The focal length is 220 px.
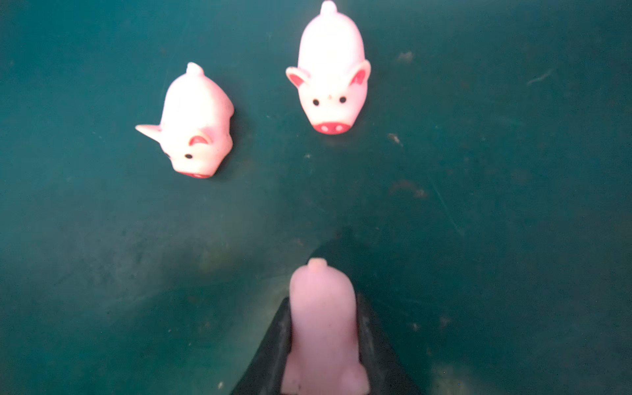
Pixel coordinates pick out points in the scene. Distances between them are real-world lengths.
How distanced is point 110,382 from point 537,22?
277mm

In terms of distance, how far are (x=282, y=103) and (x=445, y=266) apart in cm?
11.1

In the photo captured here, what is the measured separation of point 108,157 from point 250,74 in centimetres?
10.9

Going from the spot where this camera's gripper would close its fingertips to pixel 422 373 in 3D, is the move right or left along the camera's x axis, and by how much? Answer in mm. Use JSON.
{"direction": "right", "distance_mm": 45}

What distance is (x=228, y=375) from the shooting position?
108mm

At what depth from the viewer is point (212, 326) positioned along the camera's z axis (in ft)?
0.373

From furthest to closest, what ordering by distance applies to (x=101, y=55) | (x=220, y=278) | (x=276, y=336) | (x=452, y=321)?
1. (x=101, y=55)
2. (x=220, y=278)
3. (x=452, y=321)
4. (x=276, y=336)

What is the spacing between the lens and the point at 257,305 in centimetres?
11.0

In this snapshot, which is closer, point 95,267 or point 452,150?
point 452,150

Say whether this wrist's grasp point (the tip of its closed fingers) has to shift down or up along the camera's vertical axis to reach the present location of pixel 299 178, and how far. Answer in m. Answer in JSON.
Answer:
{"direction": "up", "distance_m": 0.053}

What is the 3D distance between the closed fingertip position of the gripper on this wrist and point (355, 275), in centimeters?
2.3

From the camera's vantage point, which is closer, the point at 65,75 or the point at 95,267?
the point at 95,267

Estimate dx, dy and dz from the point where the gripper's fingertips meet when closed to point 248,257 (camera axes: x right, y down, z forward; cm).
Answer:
(-3.5, -1.4, 2.1)

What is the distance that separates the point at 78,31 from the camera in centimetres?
17.1

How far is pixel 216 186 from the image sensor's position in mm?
125

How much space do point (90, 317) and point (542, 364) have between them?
0.223m

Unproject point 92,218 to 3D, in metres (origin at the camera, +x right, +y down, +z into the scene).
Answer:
(-0.143, 0.022, 0.140)

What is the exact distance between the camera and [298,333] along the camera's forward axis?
8.0cm

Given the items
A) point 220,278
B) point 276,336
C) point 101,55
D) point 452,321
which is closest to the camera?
point 276,336

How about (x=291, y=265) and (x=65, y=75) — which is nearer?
(x=291, y=265)

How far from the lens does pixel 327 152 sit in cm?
11.5

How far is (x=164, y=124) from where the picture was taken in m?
0.106

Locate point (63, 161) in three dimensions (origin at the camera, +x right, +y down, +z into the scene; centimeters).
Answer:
(-17.7, -1.3, 15.3)

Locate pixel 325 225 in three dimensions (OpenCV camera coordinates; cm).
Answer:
(0.4, 2.0, 10.9)

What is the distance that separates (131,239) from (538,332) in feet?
0.667

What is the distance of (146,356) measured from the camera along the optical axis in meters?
0.119

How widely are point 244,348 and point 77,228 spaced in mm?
132
